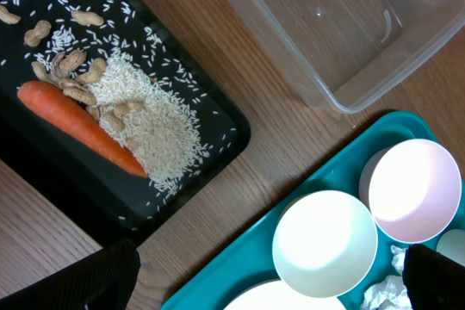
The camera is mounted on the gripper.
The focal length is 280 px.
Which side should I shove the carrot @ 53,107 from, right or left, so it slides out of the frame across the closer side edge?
right
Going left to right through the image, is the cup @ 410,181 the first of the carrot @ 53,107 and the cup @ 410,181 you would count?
no
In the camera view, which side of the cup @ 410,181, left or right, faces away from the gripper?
right
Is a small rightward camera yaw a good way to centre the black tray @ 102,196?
no
